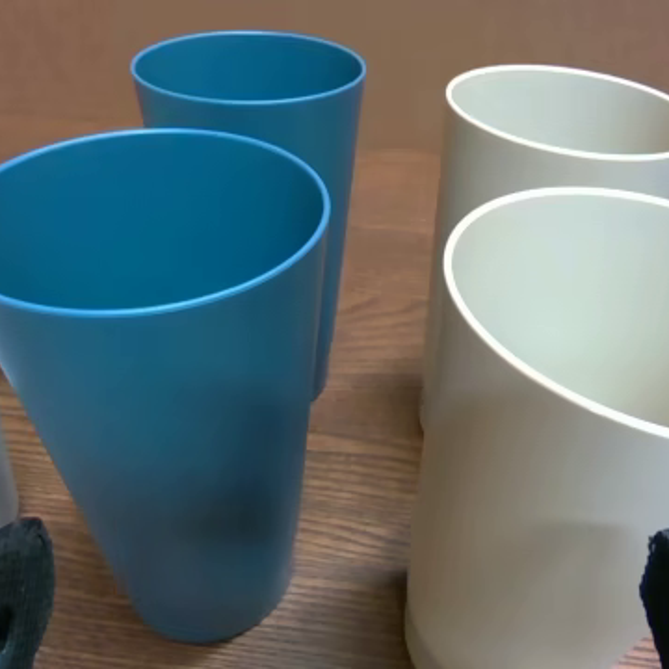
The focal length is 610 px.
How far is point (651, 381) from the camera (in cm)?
17.9
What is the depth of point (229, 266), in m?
0.20
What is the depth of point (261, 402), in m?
0.15
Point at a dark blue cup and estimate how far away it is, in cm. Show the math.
Pixel: (131, 244)
Edge pixels: (85, 137), (296, 519)
Span in the image = √((296 - 85)² + (519 - 137)²) = 436 px
True span ≈ 13.5 cm
Depth = focal length × true span / span in the image = 610 × 13.5 / 436 = 18.9 cm
